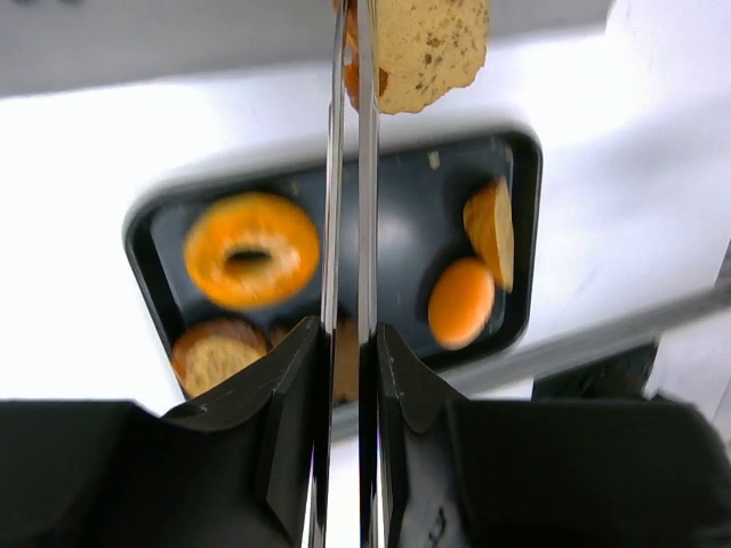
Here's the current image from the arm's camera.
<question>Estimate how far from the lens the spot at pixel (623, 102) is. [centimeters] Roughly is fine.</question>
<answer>42 cm.</answer>
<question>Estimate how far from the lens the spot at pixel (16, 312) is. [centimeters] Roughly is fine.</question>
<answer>32 cm.</answer>
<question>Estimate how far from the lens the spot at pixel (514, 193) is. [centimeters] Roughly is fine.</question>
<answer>42 cm.</answer>
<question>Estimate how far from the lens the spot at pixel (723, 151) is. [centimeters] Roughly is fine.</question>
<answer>49 cm.</answer>
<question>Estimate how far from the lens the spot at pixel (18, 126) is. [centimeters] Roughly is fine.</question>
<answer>27 cm.</answer>
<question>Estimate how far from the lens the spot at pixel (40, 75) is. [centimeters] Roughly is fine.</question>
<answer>26 cm.</answer>
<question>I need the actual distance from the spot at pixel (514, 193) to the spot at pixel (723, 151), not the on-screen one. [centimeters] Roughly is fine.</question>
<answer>27 cm.</answer>
